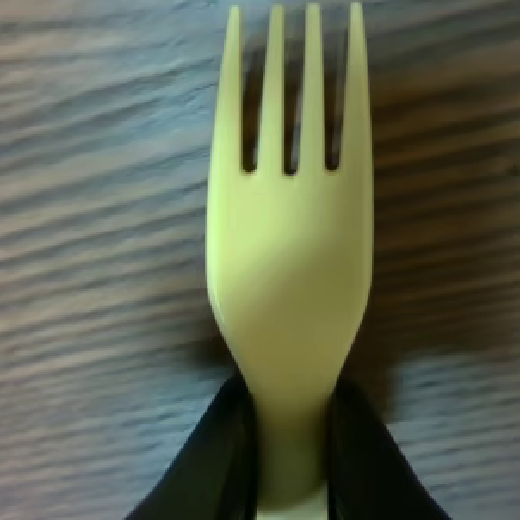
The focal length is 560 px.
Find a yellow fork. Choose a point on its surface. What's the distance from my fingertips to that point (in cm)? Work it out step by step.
Where the fingertips would meet: pixel (286, 413), depth ≈ 9.5 cm
Yellow fork: pixel (290, 219), depth ≈ 8.1 cm
Ahead = object depth - fingertip depth = 8.1 - 9.5 = -1.4 cm
Right of the fingertips ≈ 0.1 cm
Down from the fingertips ≈ -3.3 cm
Straight-line distance = √(ahead² + right² + down²) = √((-1.4)² + 0.1² + (-3.3)²) = 3.6 cm
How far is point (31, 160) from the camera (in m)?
0.089
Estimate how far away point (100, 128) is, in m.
0.087
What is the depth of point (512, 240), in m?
0.089
